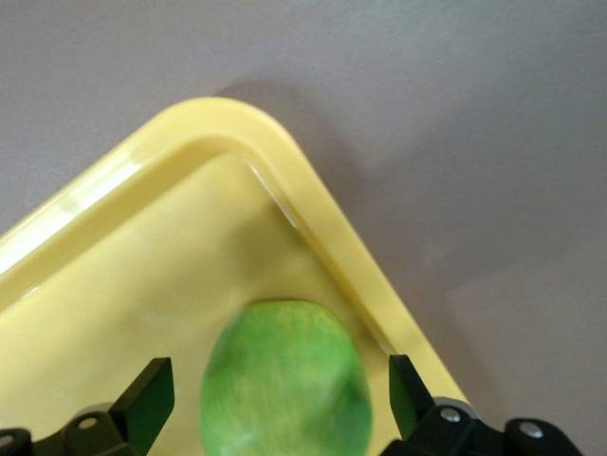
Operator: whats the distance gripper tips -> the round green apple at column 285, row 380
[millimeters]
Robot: 26 millimeters
